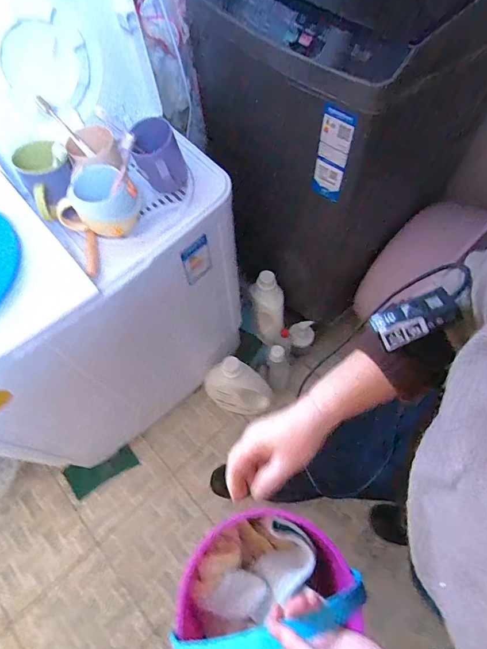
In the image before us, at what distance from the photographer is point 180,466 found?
114.6cm

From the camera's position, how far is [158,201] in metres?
0.688

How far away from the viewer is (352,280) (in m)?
1.220

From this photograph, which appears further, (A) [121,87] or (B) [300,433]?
(A) [121,87]

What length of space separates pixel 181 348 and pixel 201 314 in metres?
0.140

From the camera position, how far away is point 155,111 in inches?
29.10

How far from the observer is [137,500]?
3.637ft

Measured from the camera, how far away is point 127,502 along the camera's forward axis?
110.8 centimetres

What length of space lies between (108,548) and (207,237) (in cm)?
97.0

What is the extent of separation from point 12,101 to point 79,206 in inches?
8.35

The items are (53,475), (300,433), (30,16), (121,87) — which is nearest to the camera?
(300,433)

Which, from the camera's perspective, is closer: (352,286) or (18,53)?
(18,53)

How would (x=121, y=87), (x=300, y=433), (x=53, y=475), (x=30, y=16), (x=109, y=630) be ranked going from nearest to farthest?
(x=300, y=433) < (x=30, y=16) < (x=121, y=87) < (x=109, y=630) < (x=53, y=475)

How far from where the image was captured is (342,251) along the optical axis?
116.1cm

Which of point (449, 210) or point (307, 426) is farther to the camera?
point (449, 210)

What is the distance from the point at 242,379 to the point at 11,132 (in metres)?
0.736

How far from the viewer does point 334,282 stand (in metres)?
1.235

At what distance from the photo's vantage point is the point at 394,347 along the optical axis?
32.4 centimetres

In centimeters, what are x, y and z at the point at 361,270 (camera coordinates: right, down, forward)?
(38.3, -17.0, 118.9)

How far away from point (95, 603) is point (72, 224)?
102.8 cm

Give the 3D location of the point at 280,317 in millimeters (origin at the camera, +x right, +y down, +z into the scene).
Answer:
(119, -18, 1176)

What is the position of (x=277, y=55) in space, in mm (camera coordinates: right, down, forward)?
(60, -469, 658)

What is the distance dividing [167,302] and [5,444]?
50.0 cm
